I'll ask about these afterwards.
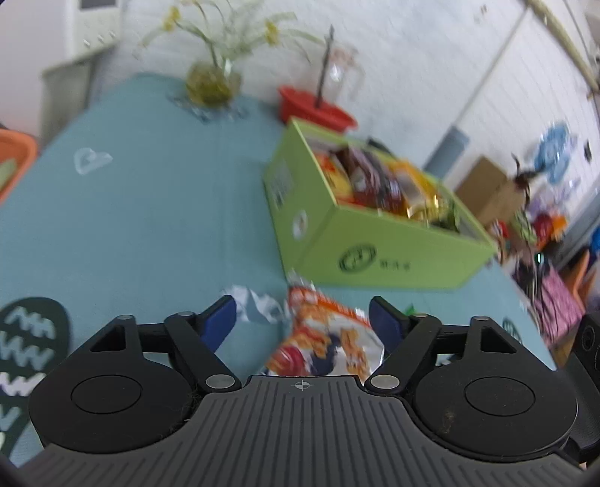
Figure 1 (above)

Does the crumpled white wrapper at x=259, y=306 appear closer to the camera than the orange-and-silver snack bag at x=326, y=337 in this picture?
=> No
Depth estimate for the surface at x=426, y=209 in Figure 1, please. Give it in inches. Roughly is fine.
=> Roughly 11 inches
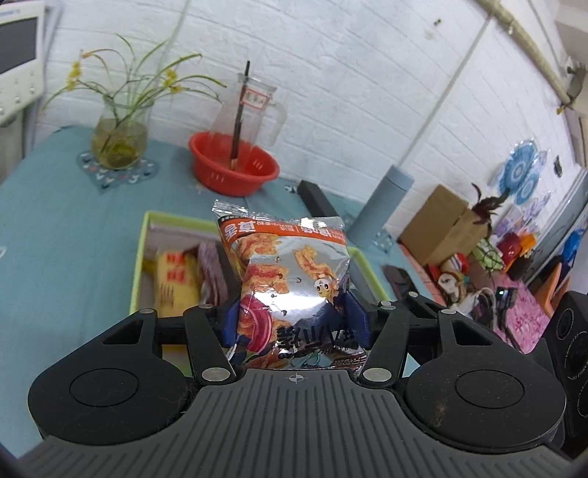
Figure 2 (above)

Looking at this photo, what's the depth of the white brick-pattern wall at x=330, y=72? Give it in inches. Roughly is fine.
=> Roughly 21 inches
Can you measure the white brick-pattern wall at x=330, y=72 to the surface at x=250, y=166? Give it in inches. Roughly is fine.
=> Roughly 11 inches
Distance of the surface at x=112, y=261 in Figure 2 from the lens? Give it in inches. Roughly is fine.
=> Roughly 11 inches
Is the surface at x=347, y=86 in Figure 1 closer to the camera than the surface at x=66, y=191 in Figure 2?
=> No
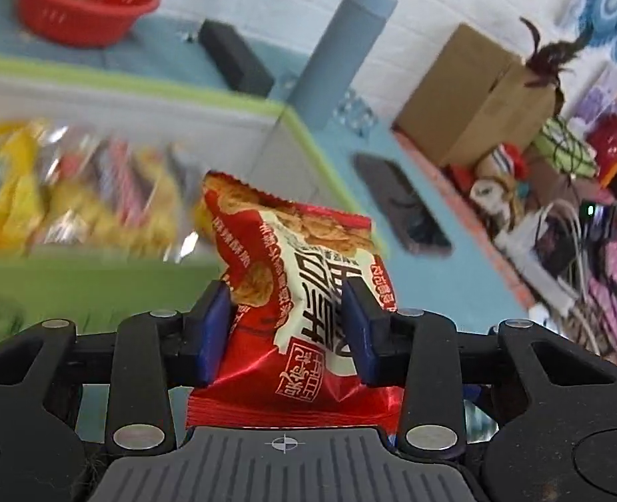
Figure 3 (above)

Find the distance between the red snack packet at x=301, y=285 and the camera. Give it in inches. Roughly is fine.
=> Roughly 5 inches
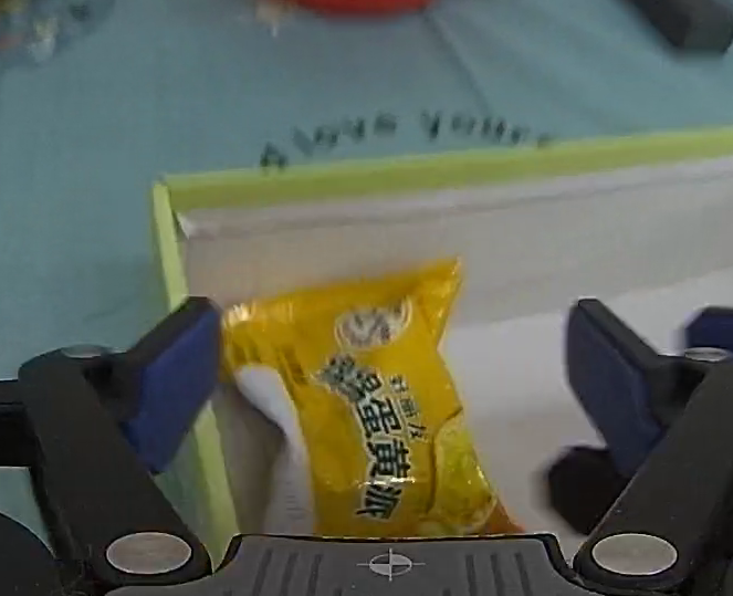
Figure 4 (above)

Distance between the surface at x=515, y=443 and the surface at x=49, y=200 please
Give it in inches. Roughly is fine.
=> Roughly 8 inches
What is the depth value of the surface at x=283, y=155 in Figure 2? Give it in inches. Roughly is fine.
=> Roughly 26 inches
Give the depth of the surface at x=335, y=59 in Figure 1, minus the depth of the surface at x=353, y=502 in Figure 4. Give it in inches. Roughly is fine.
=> 10 inches
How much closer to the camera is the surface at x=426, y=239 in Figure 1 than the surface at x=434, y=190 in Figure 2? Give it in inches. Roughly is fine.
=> 25 inches
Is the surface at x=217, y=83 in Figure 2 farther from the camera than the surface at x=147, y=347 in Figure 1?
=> Yes
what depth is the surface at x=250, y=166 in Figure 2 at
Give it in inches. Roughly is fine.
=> Roughly 23 inches
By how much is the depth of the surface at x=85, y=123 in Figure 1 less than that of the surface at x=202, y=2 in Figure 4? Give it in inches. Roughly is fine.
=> 6 inches
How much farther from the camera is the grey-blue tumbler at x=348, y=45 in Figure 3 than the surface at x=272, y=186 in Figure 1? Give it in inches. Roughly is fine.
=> 9 inches
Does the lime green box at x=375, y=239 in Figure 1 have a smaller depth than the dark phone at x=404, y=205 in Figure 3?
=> Yes
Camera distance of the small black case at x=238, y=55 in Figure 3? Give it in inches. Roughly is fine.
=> Roughly 23 inches
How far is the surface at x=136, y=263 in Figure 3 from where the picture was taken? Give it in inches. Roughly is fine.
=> Roughly 8 inches
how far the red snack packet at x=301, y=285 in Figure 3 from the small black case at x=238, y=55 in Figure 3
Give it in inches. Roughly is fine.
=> Roughly 20 inches
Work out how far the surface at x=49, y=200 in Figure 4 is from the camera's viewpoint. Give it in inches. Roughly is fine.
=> Roughly 13 inches
